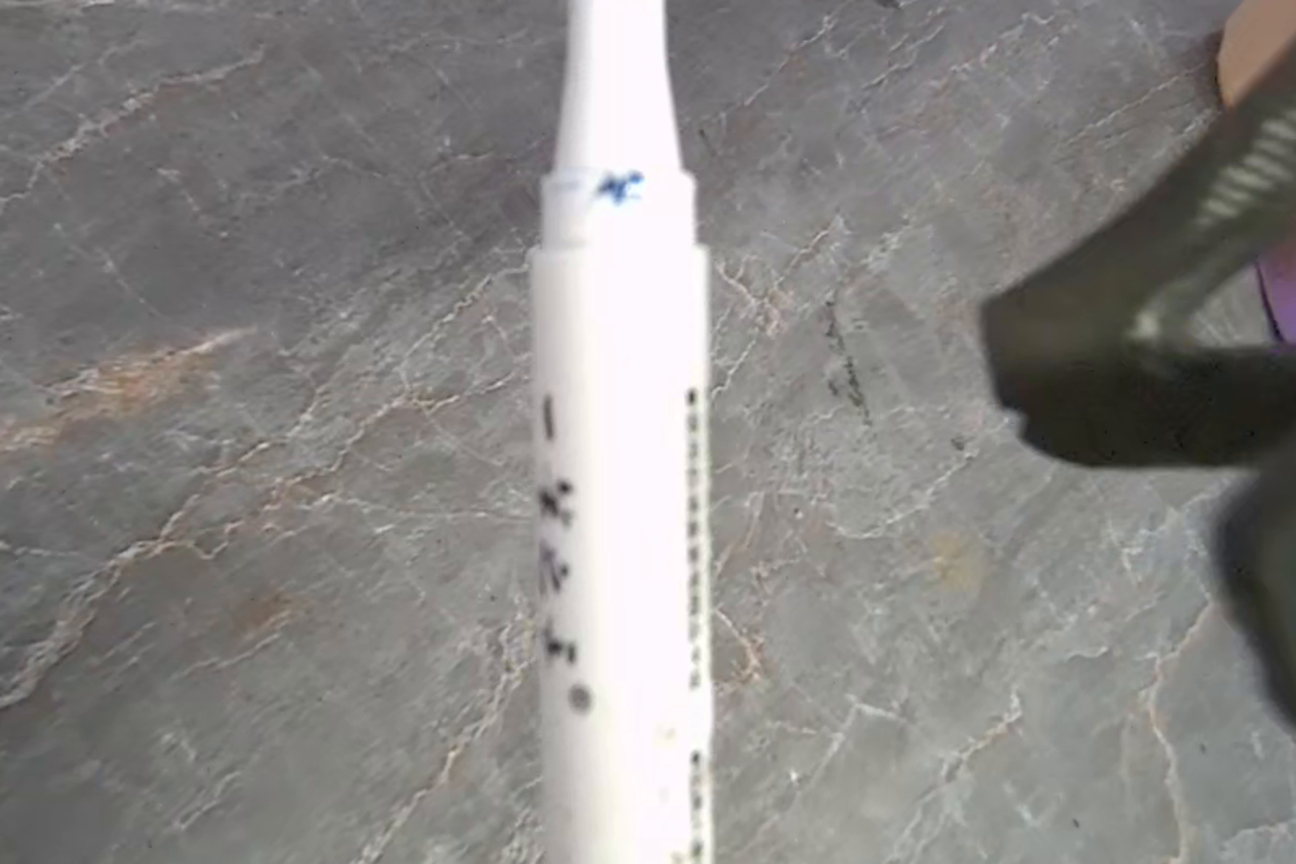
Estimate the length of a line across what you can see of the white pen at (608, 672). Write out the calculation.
True size ≈ 1.3 cm
Edge pixels: (541, 673), (709, 671)
Size in the image = sqrt((709 - 541)^2 + (673 - 671)^2) = 168 px
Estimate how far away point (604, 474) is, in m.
0.078
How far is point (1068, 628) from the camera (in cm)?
30.1
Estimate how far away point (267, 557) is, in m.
0.215
